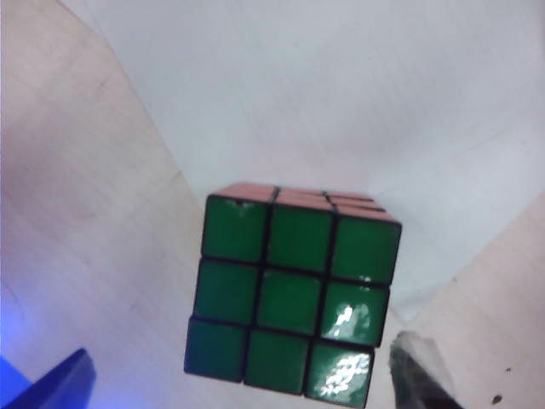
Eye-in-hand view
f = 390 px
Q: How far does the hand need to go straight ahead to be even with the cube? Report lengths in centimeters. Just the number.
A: 2.3
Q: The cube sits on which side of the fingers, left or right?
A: right
